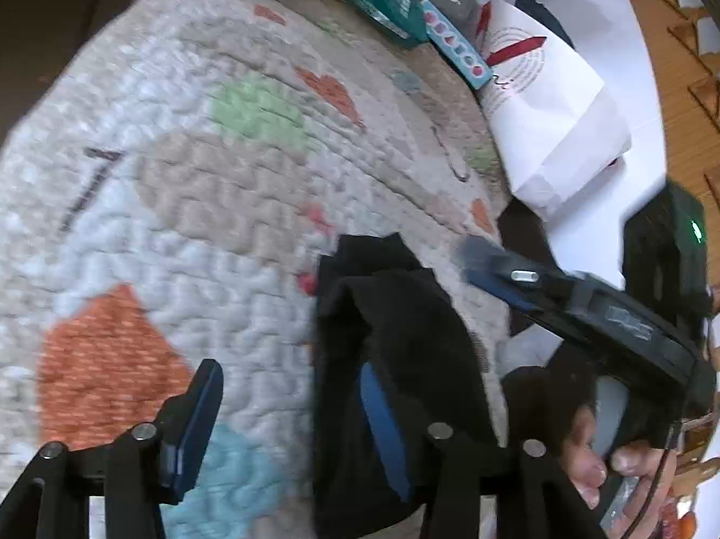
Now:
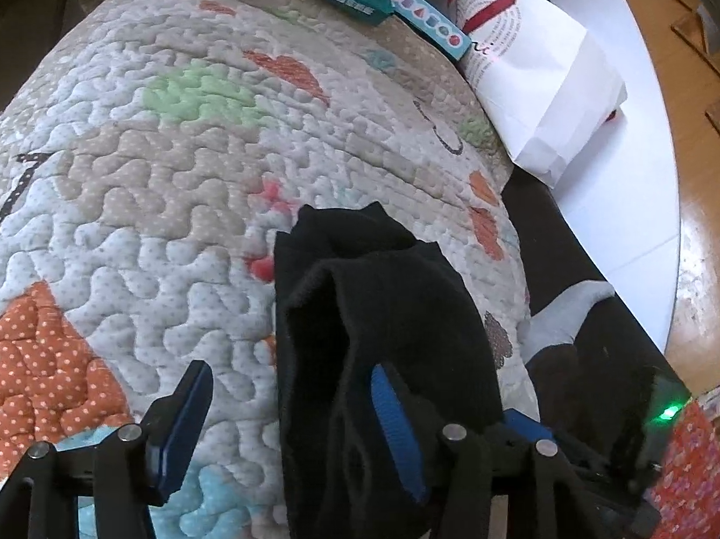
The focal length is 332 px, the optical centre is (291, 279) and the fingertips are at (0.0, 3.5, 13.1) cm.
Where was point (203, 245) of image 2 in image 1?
[264, 261]
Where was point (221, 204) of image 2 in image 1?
[278, 224]
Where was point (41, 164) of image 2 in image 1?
[115, 164]
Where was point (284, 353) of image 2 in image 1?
[318, 356]
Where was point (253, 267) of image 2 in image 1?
[301, 283]
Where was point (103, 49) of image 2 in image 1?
[166, 46]
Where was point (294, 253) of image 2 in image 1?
[332, 273]
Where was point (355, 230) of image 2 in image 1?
[379, 256]
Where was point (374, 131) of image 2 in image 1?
[399, 161]
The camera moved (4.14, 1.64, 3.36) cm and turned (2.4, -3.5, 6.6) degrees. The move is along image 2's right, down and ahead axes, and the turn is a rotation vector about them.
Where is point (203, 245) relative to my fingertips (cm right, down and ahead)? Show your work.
Same point in image 1: (264, 261)
Lens distortion: small
With the camera's turn undone = (264, 261) rotated by (-2.4, 3.5, -6.6) degrees = (283, 277)
Disparity in x = 283 − 203 = 80 px
Pixels from centre = 283 − 291 = -8 px
Depth = (focal length × move right − pixels from centre × move ahead) ÷ disparity = (332 × 4.14 − (-8) × 3.36) ÷ 80 = (1374.48 − (-26.88)) ÷ 80 = 1401.36 ÷ 80 = 17.5 cm
Right of the camera ≈ -4.8 cm
Down from the camera ≈ -1.8 cm
From the fingertips = (right, down, depth) − fingertips = (-4.8, -1.8, 17.5) − (0.0, 3.5, 13.1) = (-4.8, -5.3, 4.4) cm
Between the fingers? no
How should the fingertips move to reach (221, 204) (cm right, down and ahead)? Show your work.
Same point in image 1: (278, 224)
Lens distortion: small
With the camera's turn undone = (278, 224) rotated by (-2.4, 3.5, -6.6) degrees = (293, 239)
Disparity in x = 293 − 221 = 72 px
Pixels from centre = 293 − 291 = 2 px
Depth = (focal length × move right − pixels from centre × move ahead) ÷ disparity = (332 × 4.14 − 2 × 3.36) ÷ 72 = (1374.48 − 6.72) ÷ 72 = 1367.76 ÷ 72 = 19.0 cm
Right of the camera ≈ -4.1 cm
Down from the camera ≈ -4.4 cm
From the fingertips = (right, down, depth) − fingertips = (-4.1, -4.4, 19.0) − (0.0, 3.5, 13.1) = (-4.1, -7.9, 5.9) cm
Between the fingers? no
